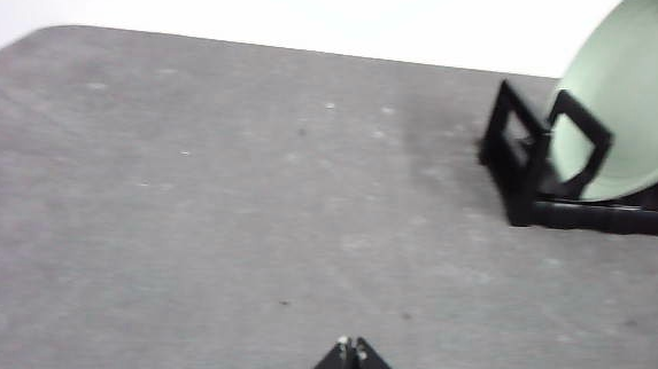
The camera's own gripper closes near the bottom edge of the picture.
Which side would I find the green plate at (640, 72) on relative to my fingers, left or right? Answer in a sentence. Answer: The lateral correction needed for the green plate at (640, 72) is to the right.
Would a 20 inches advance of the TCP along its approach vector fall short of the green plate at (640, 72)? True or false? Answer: false
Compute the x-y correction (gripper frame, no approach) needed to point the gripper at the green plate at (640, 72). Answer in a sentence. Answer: Move the gripper 9.6 inches to the right and 2.3 inches up.
